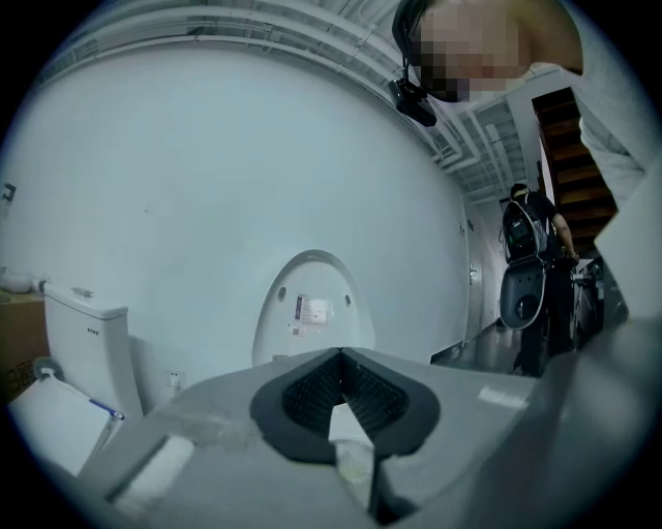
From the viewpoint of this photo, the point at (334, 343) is 0.537 metres away.
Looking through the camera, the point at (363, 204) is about 0.783 metres away.
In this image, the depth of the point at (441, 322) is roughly 1.103 metres.
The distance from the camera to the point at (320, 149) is 0.686 metres.
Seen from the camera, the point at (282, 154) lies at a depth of 0.592 metres.
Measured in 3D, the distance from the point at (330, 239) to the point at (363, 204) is 0.298 metres.
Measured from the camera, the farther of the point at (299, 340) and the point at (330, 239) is the point at (330, 239).
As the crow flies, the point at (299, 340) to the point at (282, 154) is 0.769 metres.
